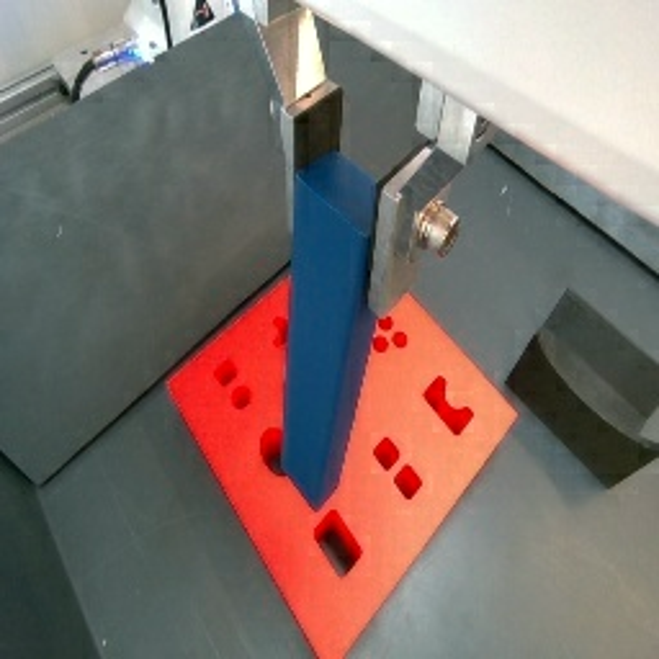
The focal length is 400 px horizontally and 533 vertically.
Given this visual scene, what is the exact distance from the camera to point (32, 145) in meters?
0.354

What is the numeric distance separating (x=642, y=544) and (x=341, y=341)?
1.247 ft

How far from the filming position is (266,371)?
380mm

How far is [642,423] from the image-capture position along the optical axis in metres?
0.405

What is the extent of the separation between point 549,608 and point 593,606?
0.125 feet

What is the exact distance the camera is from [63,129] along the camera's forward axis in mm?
364

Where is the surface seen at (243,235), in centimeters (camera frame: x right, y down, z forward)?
(-8.9, -8.2, 45.6)

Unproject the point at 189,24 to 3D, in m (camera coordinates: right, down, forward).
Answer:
(-0.178, -0.310, 0.536)

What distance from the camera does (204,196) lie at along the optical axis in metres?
0.430

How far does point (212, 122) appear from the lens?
1.403ft

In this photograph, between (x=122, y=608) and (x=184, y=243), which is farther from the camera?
(x=184, y=243)

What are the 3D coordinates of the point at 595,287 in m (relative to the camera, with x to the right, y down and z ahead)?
(0.334, -0.041, 0.486)

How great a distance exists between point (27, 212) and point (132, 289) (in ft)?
0.325

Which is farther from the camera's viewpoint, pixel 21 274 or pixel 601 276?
pixel 601 276

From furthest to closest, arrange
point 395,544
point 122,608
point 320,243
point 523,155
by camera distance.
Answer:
point 523,155 > point 122,608 > point 395,544 > point 320,243

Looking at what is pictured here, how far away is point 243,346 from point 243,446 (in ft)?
0.252

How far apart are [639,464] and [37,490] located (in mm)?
549

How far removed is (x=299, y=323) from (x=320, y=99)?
0.067 m

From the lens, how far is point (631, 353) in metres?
0.411

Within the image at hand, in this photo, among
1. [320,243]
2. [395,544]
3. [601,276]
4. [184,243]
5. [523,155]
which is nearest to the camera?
[320,243]

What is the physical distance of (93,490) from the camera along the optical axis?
1.254ft

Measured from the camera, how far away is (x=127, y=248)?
397 millimetres

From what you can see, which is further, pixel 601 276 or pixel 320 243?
pixel 601 276
